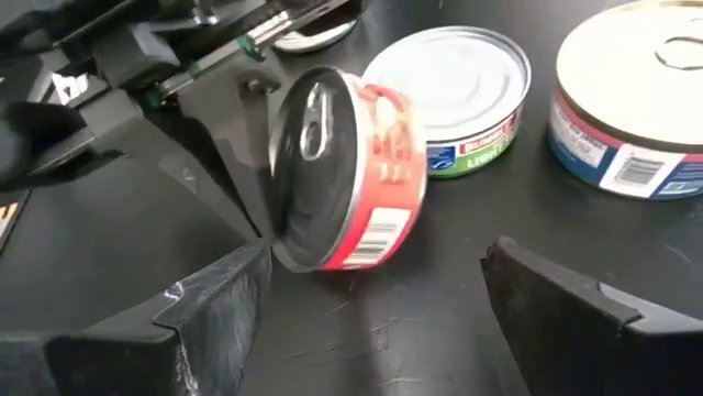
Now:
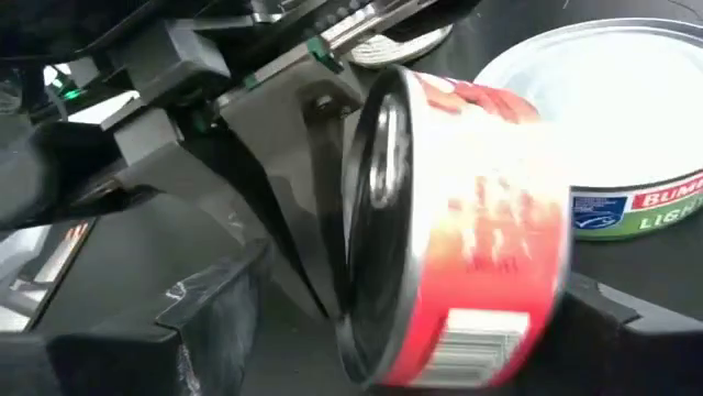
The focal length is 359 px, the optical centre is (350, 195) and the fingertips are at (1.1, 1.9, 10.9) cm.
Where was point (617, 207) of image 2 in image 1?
[451, 153]
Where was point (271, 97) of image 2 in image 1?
[216, 81]
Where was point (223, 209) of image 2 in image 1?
[178, 167]
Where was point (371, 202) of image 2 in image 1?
[302, 156]
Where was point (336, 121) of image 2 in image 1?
[262, 97]
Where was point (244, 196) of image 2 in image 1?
[195, 155]
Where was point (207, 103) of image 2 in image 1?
[155, 85]
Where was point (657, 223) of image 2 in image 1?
[477, 163]
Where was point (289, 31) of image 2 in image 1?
[223, 31]
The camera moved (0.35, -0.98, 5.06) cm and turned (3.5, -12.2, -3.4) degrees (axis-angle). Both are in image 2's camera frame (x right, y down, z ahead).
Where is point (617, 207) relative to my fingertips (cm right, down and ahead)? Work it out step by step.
Match in image 1: (451, 153)
Lens distortion: small
Without the rotation = (451, 153) rotated by (-3.5, 12.2, 3.4) degrees = (541, 181)
Disparity in x = 541 − 617 = -76 px
Pixels from centre = 541 − 350 = 191 px
Depth = (focal length × move right − pixels from centre × move ahead) / disparity = (359 × 0.35 − 191 × 5.06) / (-76) = (125.65 − 966.46) / (-76) = -840.81 / (-76) = 11.1 cm
Right of the camera = (x − centre x) × depth / focal length = (617 − 350) × 11.1 / 359 = 8.3 cm
Down from the camera = (y − centre y) × depth / focal length = (207 − 195) × 11.1 / 359 = 0.4 cm
Offset = (right, down, depth) − fingertips = (8.3, 0.4, 11.1) − (1.1, 1.9, 10.9) = (7.2, -1.5, 0.2) cm
If I closed now, would that point be between the fingertips? no
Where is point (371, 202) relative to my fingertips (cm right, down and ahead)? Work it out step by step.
Match in image 1: (302, 156)
Lens distortion: small
Without the rotation = (302, 156) rotated by (-3.5, 12.2, 3.4) degrees = (381, 178)
Disparity in y = 178 − 202 = -24 px
Pixels from centre = 178 − 195 = -17 px
Depth = (focal length × move down − pixels from centre × move ahead) / disparity = (359 × (-0.98) − (-17) × 5.06) / (-24) = (-351.82 − (-86.02)) / (-24) = -265.8 / (-24) = 11.1 cm
Right of the camera = (x − centre x) × depth / focal length = (371 − 350) × 11.1 / 359 = 0.6 cm
Down from the camera = (y − centre y) × depth / focal length = (202 − 195) × 11.1 / 359 = 0.2 cm
Offset = (right, down, depth) − fingertips = (0.6, 0.2, 11.1) − (1.1, 1.9, 10.9) = (-0.5, -1.7, 0.2) cm
If I closed now, would that point be between the fingertips? maybe
